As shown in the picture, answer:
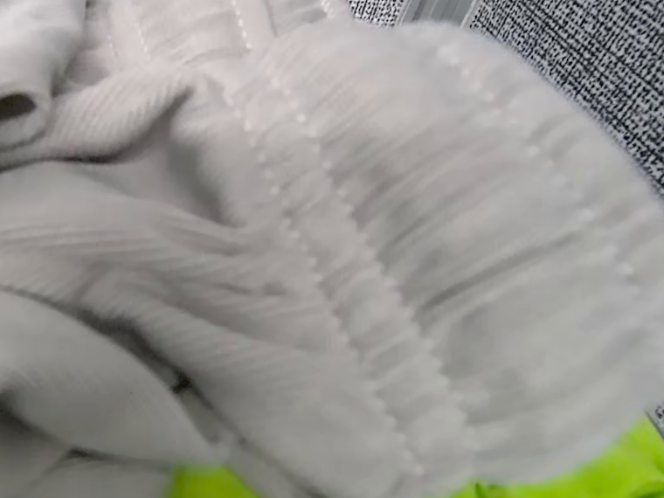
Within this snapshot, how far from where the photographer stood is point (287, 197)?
72 millimetres

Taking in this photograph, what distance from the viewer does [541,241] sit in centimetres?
7.3

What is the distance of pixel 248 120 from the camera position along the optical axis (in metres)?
0.075

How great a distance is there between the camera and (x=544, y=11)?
16.98 inches

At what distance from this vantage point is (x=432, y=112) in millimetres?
74

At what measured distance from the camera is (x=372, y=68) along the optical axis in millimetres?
77

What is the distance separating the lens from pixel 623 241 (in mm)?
76

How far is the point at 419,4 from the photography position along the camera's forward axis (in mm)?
495

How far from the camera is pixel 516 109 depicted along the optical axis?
3.11 inches
